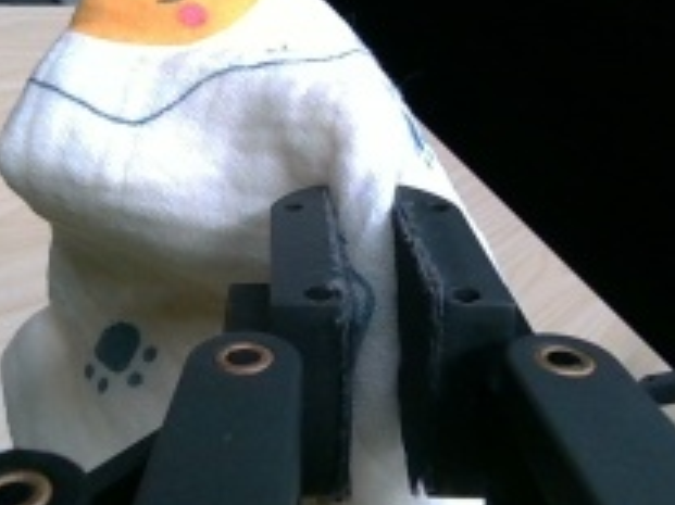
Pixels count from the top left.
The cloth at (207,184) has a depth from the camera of 11.5 centimeters.
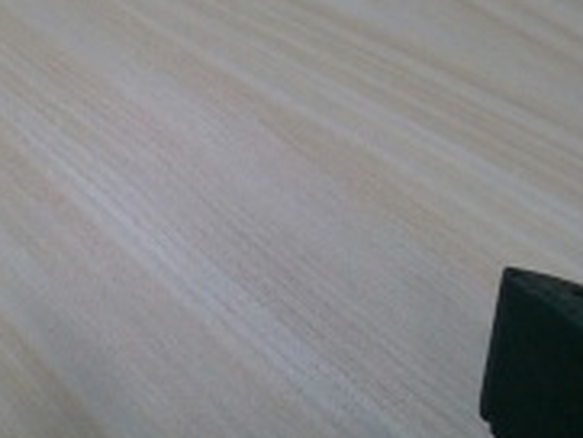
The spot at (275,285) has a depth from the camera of 14.1 centimeters.
